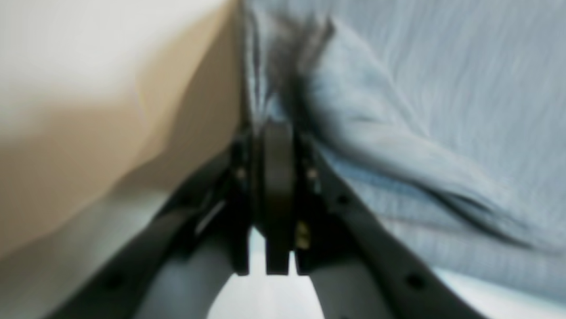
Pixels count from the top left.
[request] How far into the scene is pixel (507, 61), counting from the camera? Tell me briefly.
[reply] Roughly 20.2 cm from the viewpoint.
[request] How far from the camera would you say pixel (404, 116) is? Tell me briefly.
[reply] Looks like 18.0 cm.
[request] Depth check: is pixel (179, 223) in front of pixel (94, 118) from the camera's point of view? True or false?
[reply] true
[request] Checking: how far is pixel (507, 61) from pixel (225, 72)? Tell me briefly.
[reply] Just about 15.5 cm.
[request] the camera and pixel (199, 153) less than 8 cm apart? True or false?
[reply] false
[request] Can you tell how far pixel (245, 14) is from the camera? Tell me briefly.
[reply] It's 16.9 cm away.
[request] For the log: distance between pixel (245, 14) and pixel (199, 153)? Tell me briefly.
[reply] My estimate is 6.9 cm.
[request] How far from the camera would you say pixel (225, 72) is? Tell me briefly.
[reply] 16.8 cm, roughly.
